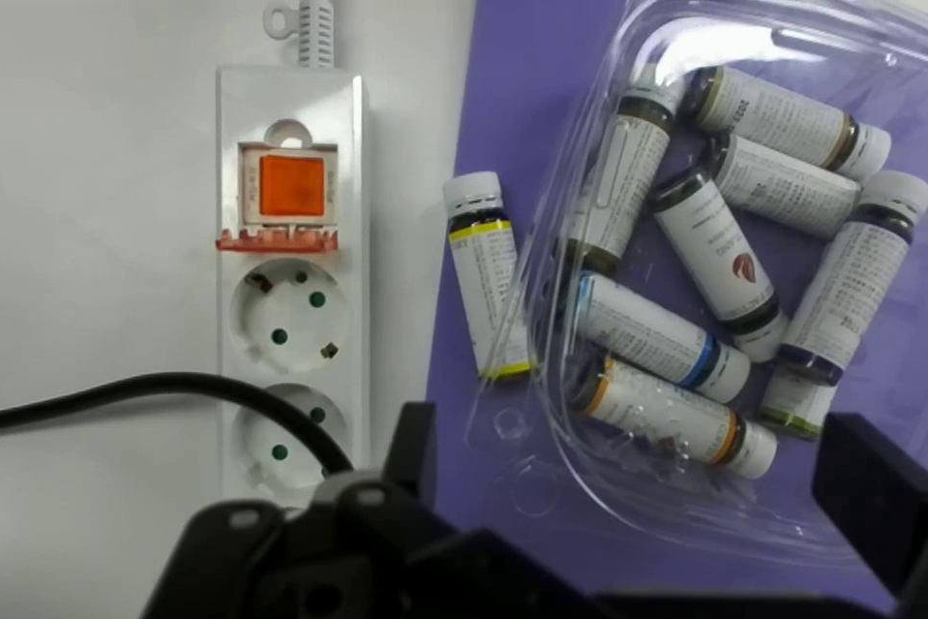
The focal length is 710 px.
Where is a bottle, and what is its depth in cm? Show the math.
Location: (865, 253)
Edges: (802, 375), (906, 174)
Apparent span = √((906 - 802)² + (375 - 174)²) = 226 px
True span ≈ 8.0 cm
Distance = focal length · true span / apparent span = 710 · 8.0 / 226 = 25.1 cm
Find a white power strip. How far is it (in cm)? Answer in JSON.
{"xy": [293, 153], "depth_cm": 24.3}
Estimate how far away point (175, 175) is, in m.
0.272
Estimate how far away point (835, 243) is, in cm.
26.1
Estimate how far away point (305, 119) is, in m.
0.238
